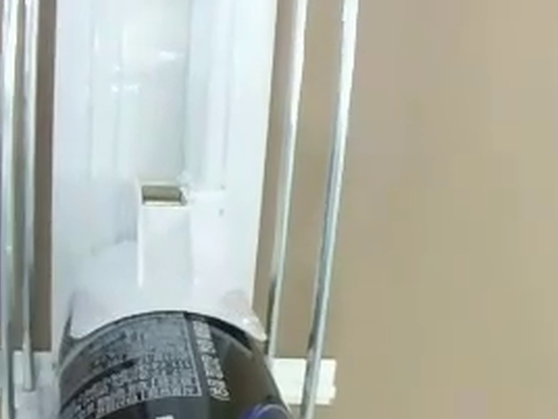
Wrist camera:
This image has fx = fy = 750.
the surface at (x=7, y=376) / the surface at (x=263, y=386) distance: 5 in
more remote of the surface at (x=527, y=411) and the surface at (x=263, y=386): the surface at (x=527, y=411)
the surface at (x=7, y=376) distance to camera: 9 in
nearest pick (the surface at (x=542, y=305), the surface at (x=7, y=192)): the surface at (x=7, y=192)
